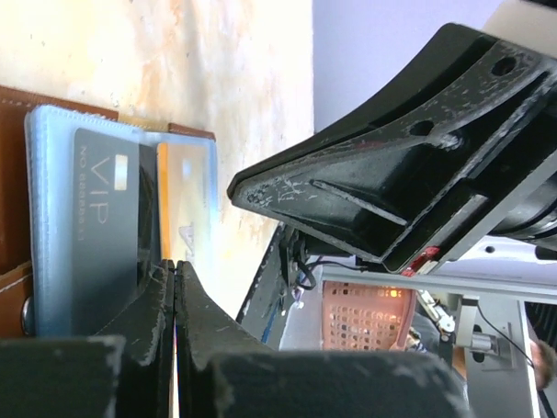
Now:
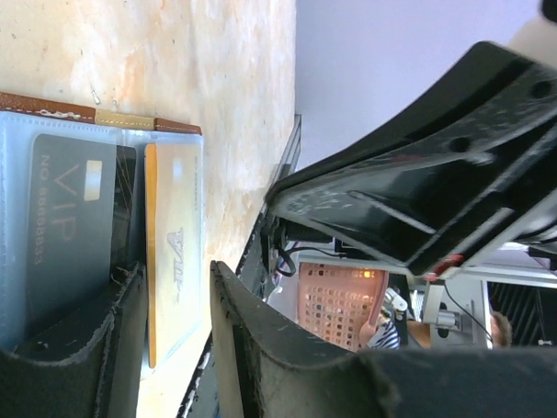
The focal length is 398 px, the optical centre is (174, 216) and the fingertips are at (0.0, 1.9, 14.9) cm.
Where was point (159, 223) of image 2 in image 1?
[171, 216]
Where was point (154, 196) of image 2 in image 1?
[166, 190]
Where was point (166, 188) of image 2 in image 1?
[177, 184]
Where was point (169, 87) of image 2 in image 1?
[184, 96]
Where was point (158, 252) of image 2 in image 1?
[171, 243]
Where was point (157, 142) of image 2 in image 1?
[169, 142]
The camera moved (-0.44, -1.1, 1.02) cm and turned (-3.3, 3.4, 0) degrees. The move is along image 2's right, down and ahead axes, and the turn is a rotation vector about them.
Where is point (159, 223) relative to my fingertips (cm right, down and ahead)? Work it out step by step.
Match in image 1: (171, 216)
Lens distortion: small
Without the rotation = (171, 216) rotated by (3.3, -3.4, 0) degrees = (147, 193)
Parallax in y = 193 − 223 = -30 px
Pixels from centre = 193 − 216 = -23 px
Depth = (focal length × move down − pixels from centre × move ahead) ÷ parallax = (398 × (-1.1) − (-23) × 1.02) ÷ (-30) = (-437.8 − (-23.46)) ÷ (-30) = -414.34 ÷ (-30) = 13.8 cm
Right of the camera = (x − centre x) × depth ÷ focal length = (159 − 174) × 13.8 ÷ 398 = -0.5 cm
Down from the camera = (y − centre y) × depth ÷ focal length = (223 − 216) × 13.8 ÷ 398 = 0.2 cm
From the fingertips = (right, down, depth) − fingertips = (-0.5, 0.2, 13.8) − (0.0, 1.9, 14.9) = (-0.5, -1.7, -1.1) cm
If I closed now, would that point be between the fingertips? no
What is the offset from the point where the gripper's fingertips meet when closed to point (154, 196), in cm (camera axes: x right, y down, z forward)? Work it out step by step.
Match in image 1: (166, 190)
Lens distortion: small
Without the rotation = (166, 190) rotated by (3.3, -3.4, 0) degrees = (142, 167)
Parallax in y = 167 − 196 = -29 px
Pixels from centre = 167 − 216 = -49 px
Depth = (focal length × move down − pixels from centre × move ahead) ÷ parallax = (398 × (-1.1) − (-49) × 1.02) ÷ (-29) = (-437.8 − (-49.98)) ÷ (-29) = -387.82 ÷ (-29) = 13.4 cm
Right of the camera = (x − centre x) × depth ÷ focal length = (154 − 174) × 13.4 ÷ 398 = -0.7 cm
Down from the camera = (y − centre y) × depth ÷ focal length = (196 − 216) × 13.4 ÷ 398 = -0.7 cm
From the fingertips = (right, down, depth) − fingertips = (-0.7, -0.7, 13.4) − (0.0, 1.9, 14.9) = (-0.7, -2.6, -1.5) cm
If I closed now, would that point be between the fingertips? no
